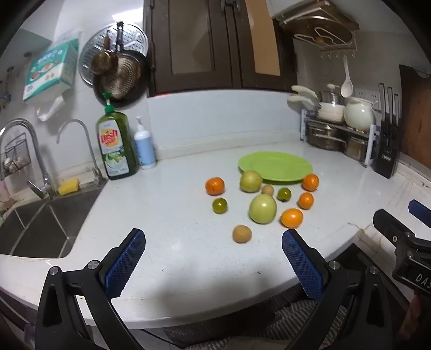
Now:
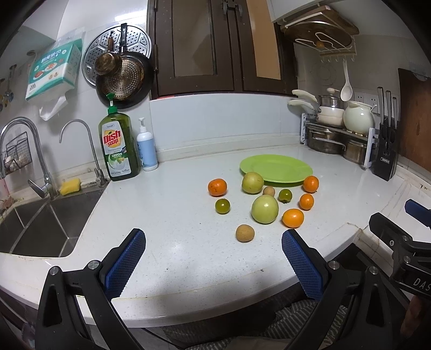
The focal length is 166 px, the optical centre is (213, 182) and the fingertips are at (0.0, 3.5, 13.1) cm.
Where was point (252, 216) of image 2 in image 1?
[250, 216]
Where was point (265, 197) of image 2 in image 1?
[263, 196]
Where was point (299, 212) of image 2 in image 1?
[298, 212]
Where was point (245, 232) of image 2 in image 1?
[241, 233]
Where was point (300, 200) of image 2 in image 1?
[300, 199]
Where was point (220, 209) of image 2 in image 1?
[217, 208]
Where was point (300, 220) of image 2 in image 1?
[299, 219]
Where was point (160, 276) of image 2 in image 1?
[156, 278]
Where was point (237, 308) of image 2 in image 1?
[236, 309]
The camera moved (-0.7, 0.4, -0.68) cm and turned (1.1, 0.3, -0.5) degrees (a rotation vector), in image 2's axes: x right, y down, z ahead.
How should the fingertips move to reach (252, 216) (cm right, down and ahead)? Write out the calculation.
Same point in image 1: (250, 216)
Lens distortion: small
Corrected for the turn = (250, 216) rotated by (-1.1, -0.3, 0.5) degrees = (249, 220)
Parallax in y = 220 - 216 = 4 px, too small to triangulate
Estimated depth ≈ 27.7 cm
Right of the camera ≈ 6.7 cm
Down from the camera ≈ 5.9 cm
From the fingertips = (right, down, depth) - fingertips = (6.7, 5.9, 27.7) - (0.0, 3.5, 13.1) = (6.7, 2.4, 14.6) cm
Between the fingers? no
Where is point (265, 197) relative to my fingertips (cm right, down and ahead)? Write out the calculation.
Same point in image 1: (263, 196)
Lens distortion: small
Corrected for the turn = (263, 196) rotated by (-1.1, -0.3, 0.5) degrees = (262, 200)
Parallax in x = 262 - 265 = -3 px, too small to triangulate
Estimated depth ≈ 27.1 cm
Right of the camera ≈ 8.8 cm
Down from the camera ≈ 2.6 cm
From the fingertips = (right, down, depth) - fingertips = (8.8, 2.6, 27.1) - (0.0, 3.5, 13.1) = (8.8, -0.9, 14.0) cm
Between the fingers? no
